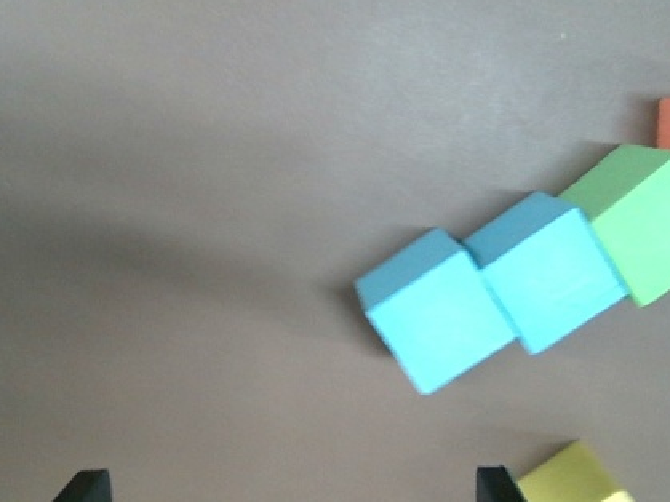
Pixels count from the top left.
<question>How wide should I open the fingers to get around the light blue block at 430,304, in m? Tell me briefly.</question>
<answer>Probably around 0.060 m.</answer>
<question>Compute the depth of the yellow block at 576,499 in camera coordinates. (Unit: m) Tell me briefly.</question>
<answer>I'd estimate 0.372 m.</answer>
